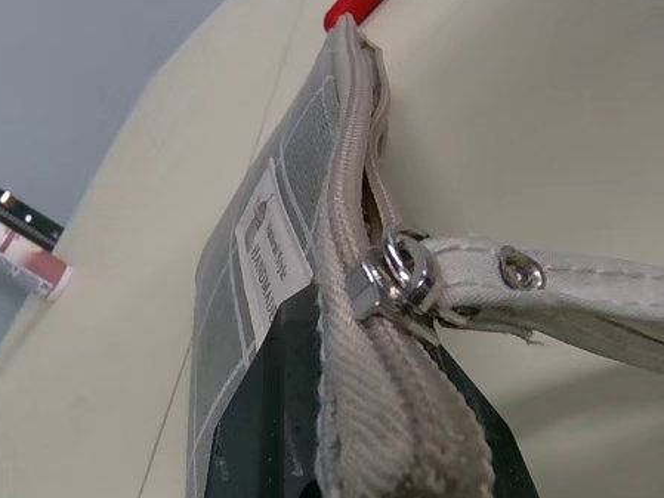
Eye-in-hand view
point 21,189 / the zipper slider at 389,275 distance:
890 mm
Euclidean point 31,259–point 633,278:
479 mm
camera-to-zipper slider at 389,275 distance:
71 mm
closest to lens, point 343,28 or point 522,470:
point 522,470
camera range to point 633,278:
82 mm
